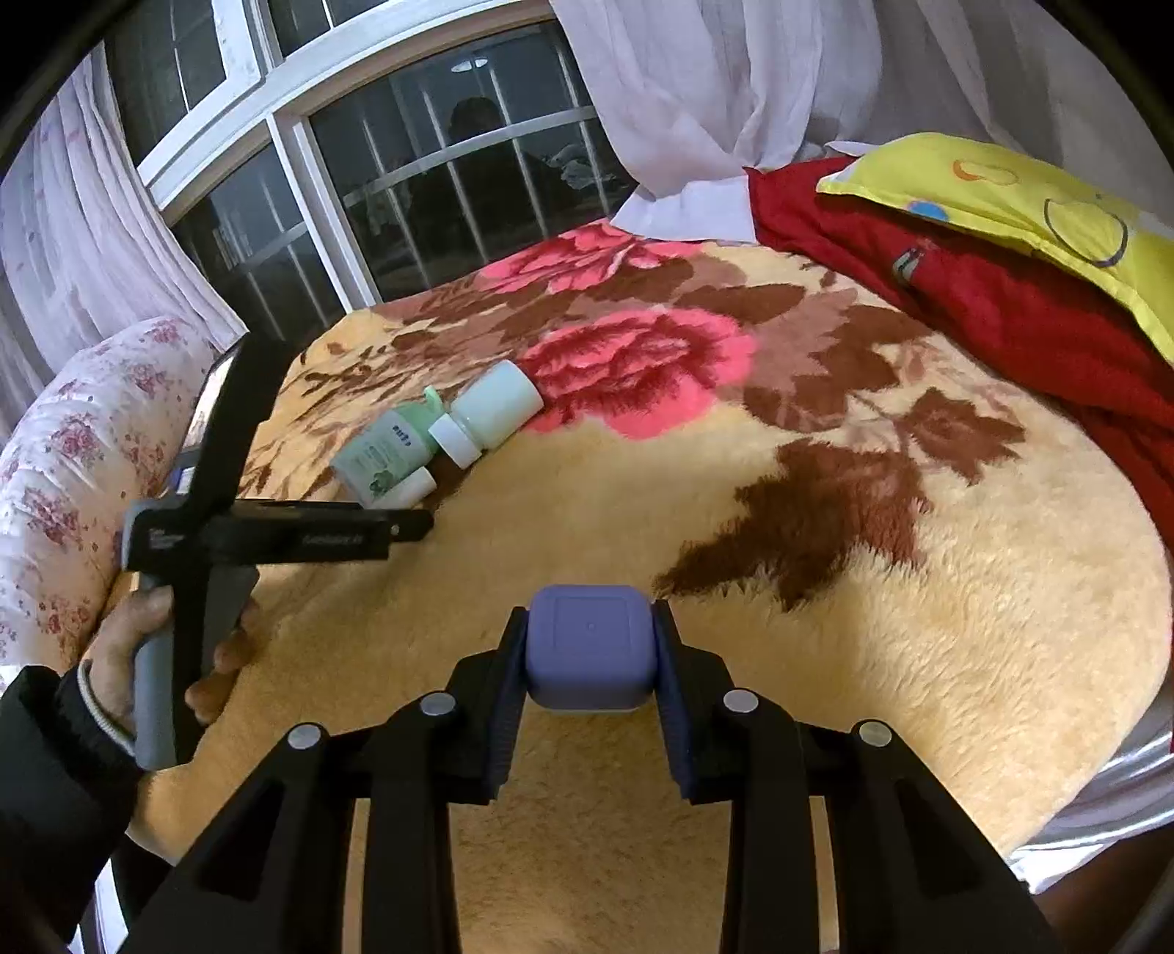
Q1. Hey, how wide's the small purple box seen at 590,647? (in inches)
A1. 1.2 inches

